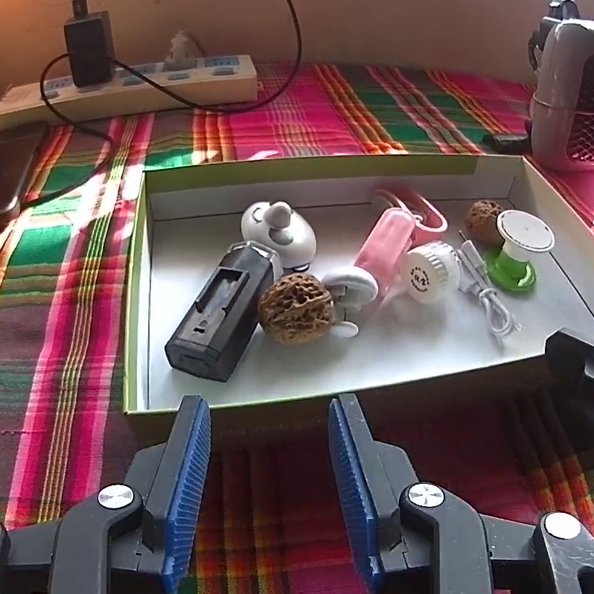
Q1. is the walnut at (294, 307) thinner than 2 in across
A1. yep

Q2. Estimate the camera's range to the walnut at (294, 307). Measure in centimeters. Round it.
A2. 18

